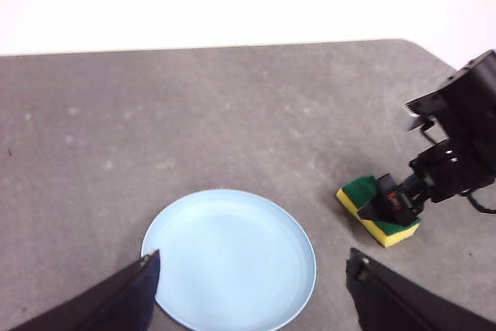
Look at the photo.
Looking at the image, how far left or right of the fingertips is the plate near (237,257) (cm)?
2.0 centimeters left
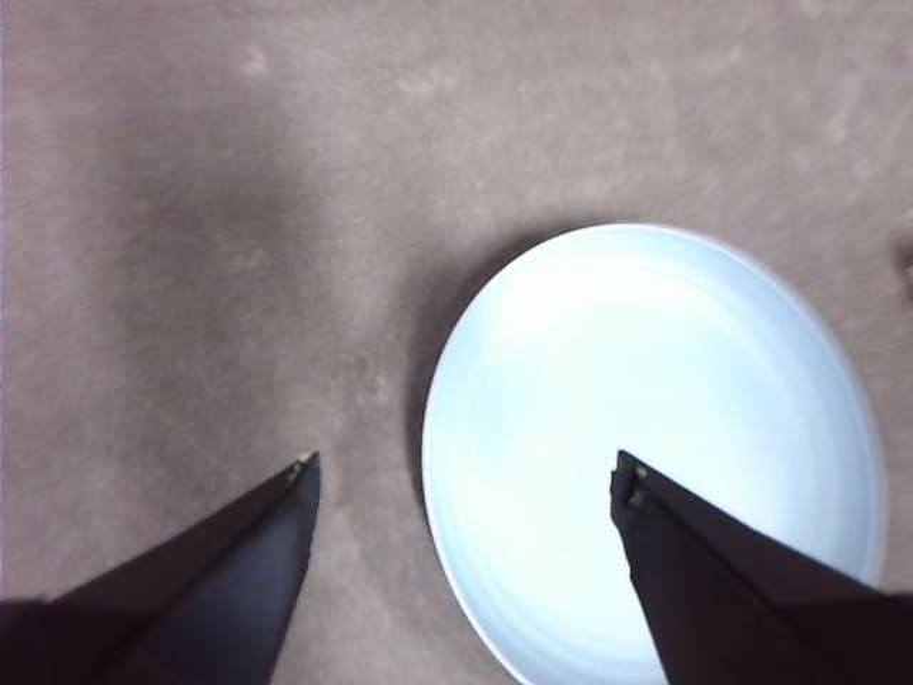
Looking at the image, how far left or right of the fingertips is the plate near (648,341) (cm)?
8.2 centimeters right
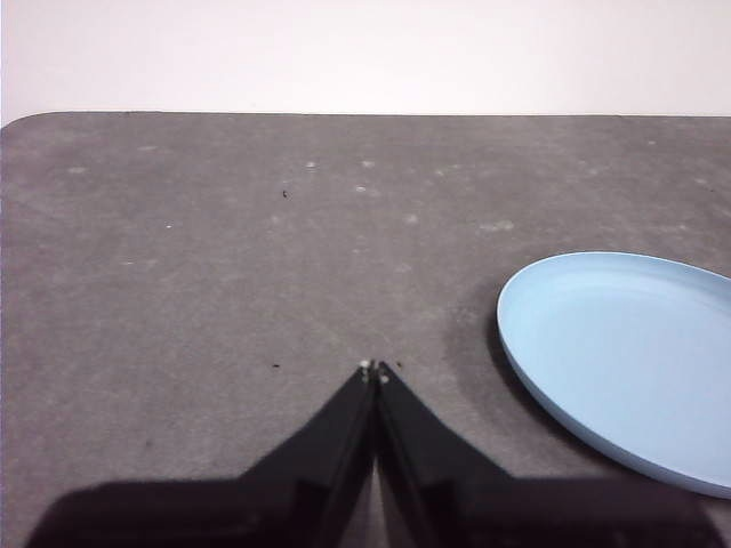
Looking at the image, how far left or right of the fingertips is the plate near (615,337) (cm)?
15.4 centimeters right
